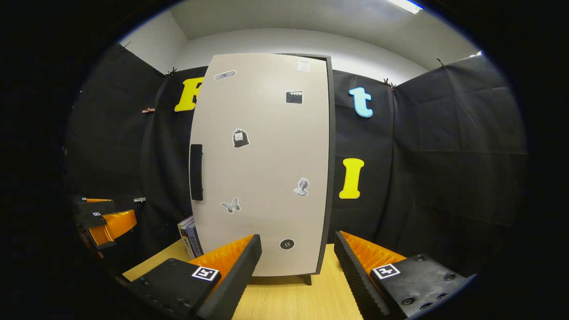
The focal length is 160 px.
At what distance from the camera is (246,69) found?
0.329 metres

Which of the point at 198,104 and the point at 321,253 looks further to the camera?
the point at 321,253

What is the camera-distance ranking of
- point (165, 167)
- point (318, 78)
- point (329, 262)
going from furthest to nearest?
point (165, 167), point (329, 262), point (318, 78)

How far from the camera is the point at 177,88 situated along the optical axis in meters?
0.815

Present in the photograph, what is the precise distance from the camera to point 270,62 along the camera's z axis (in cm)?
33.9

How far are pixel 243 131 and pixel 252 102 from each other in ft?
0.266

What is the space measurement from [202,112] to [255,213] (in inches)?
11.41

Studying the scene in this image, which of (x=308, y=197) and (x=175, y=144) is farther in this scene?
(x=175, y=144)

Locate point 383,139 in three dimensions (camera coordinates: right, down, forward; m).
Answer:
(0.683, -0.164, 0.917)

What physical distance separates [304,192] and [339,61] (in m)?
1.223

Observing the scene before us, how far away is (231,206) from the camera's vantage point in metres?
0.323

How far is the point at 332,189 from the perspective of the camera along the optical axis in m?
0.363

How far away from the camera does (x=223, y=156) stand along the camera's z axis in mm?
322

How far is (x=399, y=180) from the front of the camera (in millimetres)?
819

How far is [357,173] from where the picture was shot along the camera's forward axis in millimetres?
912

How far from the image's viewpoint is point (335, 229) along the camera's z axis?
91.4 centimetres

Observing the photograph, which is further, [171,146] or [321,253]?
[171,146]

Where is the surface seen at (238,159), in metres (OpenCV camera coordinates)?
(-0.099, -0.003, 0.328)

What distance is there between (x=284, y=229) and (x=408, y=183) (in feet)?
2.824

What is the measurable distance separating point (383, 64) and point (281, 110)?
1446 mm

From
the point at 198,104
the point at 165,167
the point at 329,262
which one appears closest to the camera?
the point at 198,104

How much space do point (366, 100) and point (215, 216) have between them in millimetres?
1131

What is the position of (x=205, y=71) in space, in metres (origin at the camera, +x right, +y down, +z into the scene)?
(-0.561, -0.701, 0.827)
